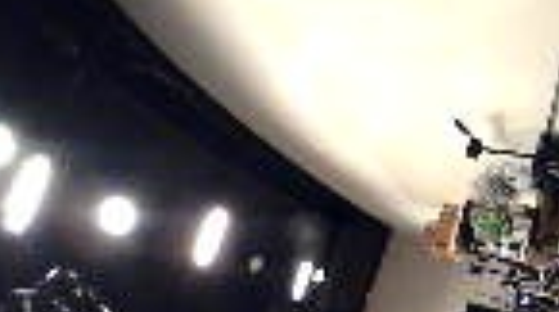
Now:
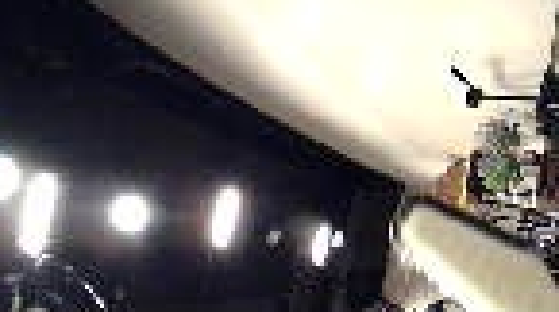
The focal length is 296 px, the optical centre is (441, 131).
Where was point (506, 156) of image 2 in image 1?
[500, 207]
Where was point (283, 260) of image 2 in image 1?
[262, 288]
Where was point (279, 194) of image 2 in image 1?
[267, 221]
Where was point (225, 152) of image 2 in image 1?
[220, 171]
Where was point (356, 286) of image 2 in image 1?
out of view
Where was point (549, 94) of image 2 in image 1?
[545, 152]
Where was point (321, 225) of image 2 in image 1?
[305, 258]
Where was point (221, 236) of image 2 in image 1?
[204, 255]
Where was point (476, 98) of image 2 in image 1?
[475, 149]
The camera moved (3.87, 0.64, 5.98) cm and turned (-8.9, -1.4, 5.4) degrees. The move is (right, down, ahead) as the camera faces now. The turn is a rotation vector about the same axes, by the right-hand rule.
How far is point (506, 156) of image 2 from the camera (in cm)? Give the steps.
In image 1: (500, 207)
Lens distortion: small
Corrected for the turn = (500, 207) rotated by (8.9, 1.4, -5.4) degrees = (511, 154)
Parallax in x = 511 - 506 = 5 px, too small to triangulate
Depth ≈ 164.8 cm
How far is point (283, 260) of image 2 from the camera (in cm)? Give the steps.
In image 1: (262, 288)
Lens distortion: too large to triangulate
Depth ≈ 369.9 cm
